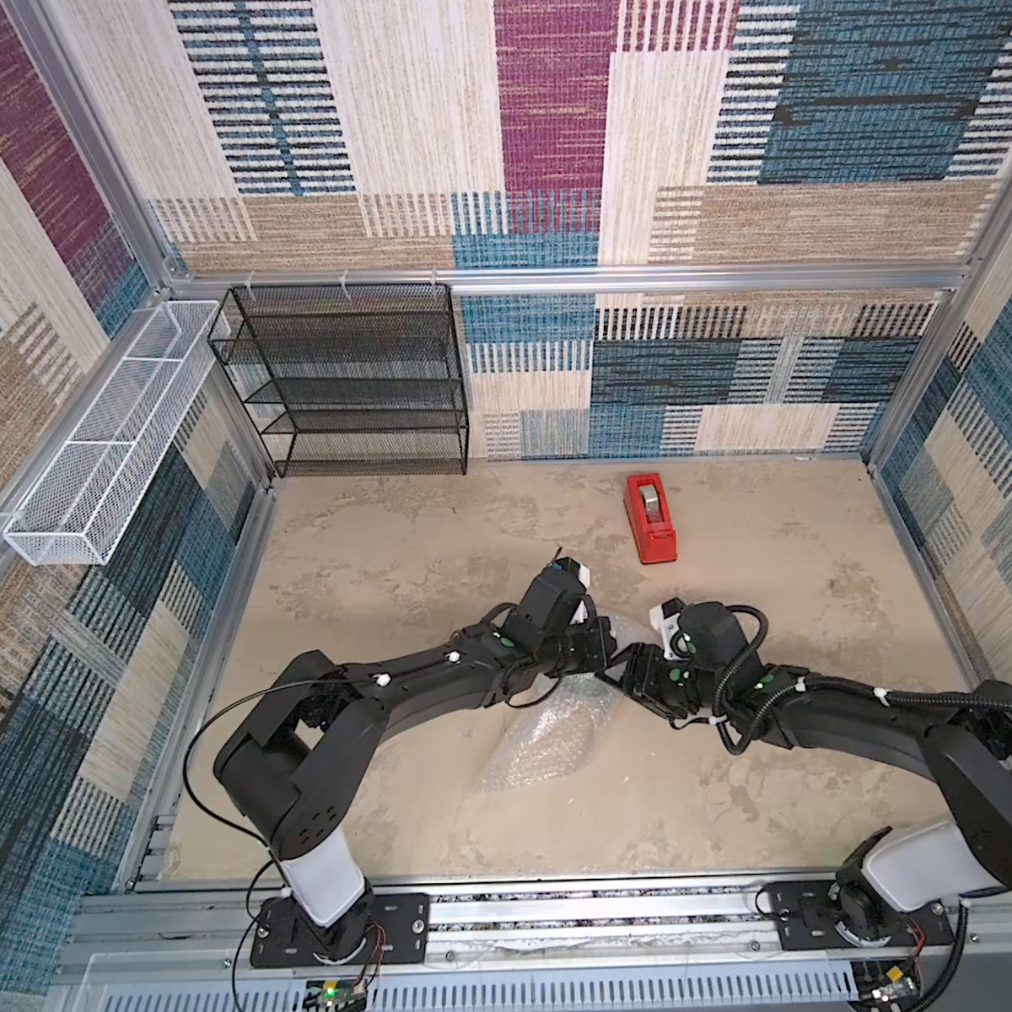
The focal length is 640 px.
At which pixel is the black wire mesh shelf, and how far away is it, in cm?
(344, 380), 112.1 cm
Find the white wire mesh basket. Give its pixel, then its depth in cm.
(83, 502), 72.2 cm
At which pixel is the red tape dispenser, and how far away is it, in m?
(644, 497), 1.080 m
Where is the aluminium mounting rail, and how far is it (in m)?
(712, 931), 0.751 m
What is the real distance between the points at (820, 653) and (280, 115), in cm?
104.4
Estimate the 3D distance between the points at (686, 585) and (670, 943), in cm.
50.5
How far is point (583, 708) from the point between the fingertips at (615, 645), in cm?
9.9
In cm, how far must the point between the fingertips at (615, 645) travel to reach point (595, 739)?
12.8
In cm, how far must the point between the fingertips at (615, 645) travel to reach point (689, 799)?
22.1
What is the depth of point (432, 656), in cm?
59.6
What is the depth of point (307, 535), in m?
1.133
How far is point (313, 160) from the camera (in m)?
0.830
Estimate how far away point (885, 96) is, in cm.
78.4
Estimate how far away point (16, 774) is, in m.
0.687
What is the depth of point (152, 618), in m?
0.921
